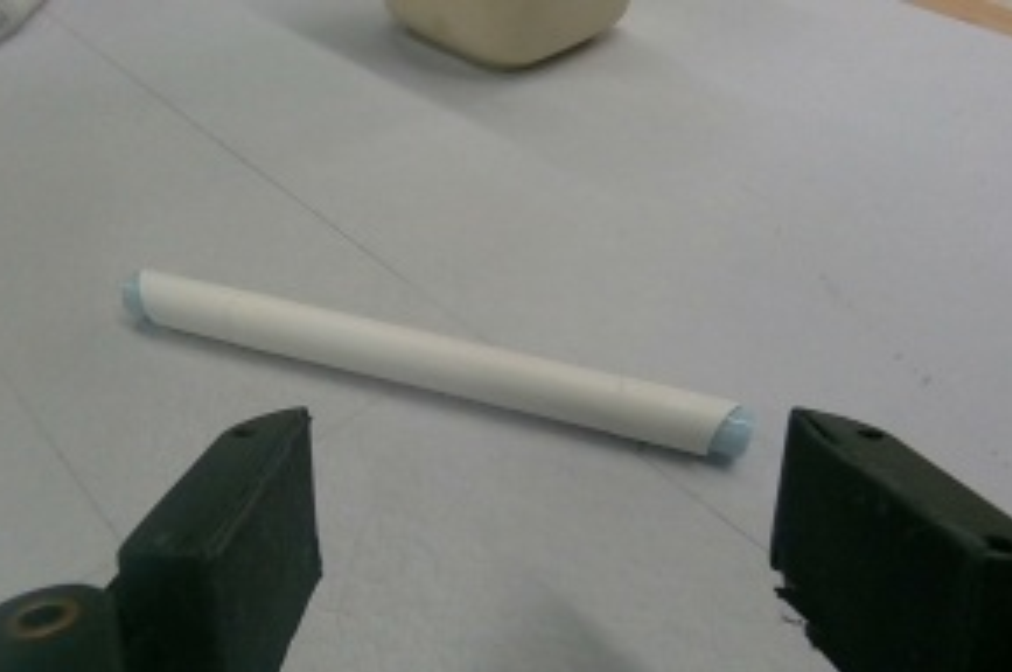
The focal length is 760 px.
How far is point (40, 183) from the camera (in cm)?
22.7
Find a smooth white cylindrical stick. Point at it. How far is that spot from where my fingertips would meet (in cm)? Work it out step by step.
Where the fingertips would meet: at (538, 463), depth ≈ 11.2 cm
Smooth white cylindrical stick: at (432, 369), depth ≈ 17.0 cm
Forward = object depth - fingertip depth = 17.0 - 11.2 = 5.8 cm
Right of the fingertips ≈ -1.9 cm
Down from the fingertips ≈ -1.8 cm
Total distance = √(forward² + right² + down²) = √(5.8² + (-1.9)² + (-1.8)²) = 6.4 cm
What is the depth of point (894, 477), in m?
0.08
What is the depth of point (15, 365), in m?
0.18
